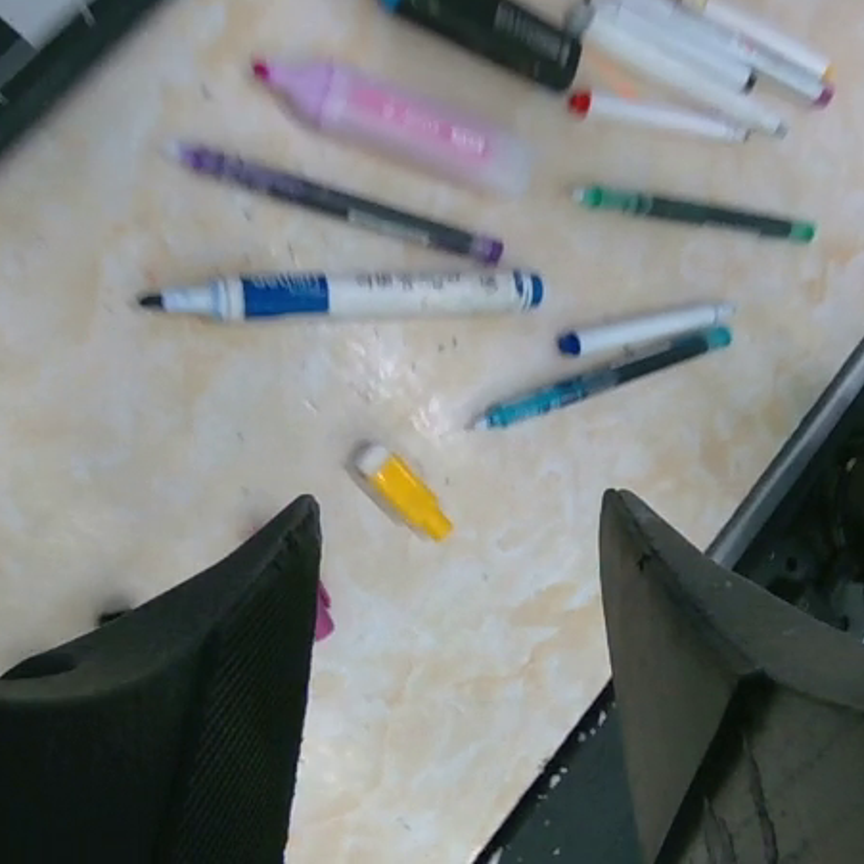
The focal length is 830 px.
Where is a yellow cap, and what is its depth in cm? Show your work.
Pixel: (405, 491)
Opposite edges: (361, 450), (446, 536)
Size in the image = √((446 - 361)² + (536 - 450)²) = 121 px
Real size ≈ 4.3 cm
Depth = focal length · real size / size in the image = 830 · 4.3 / 121 = 29.5 cm
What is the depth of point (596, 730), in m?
0.324
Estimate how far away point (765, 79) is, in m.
0.364
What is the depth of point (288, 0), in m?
0.284
